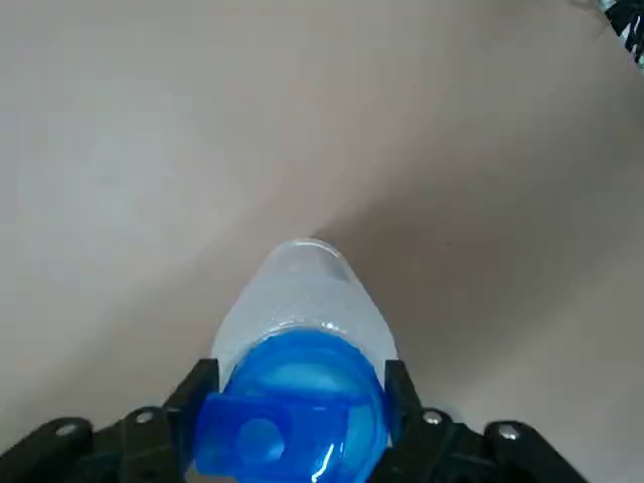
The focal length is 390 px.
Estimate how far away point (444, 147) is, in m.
0.441
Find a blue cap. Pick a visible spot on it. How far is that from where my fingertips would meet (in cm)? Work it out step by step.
Where the fingertips would meet: pixel (303, 373), depth ≈ 15.6 cm
Blue cap: pixel (298, 413), depth ≈ 12.0 cm
Ahead = object depth − fingertip depth = 12.0 − 15.6 = -3.6 cm
Right of the fingertips ≈ 0.0 cm
Down from the fingertips ≈ 0.0 cm
Distance = √(ahead² + right² + down²) = √((-3.6)² + 0.0² + 0.0²) = 3.6 cm
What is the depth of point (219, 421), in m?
0.121
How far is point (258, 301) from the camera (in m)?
0.181
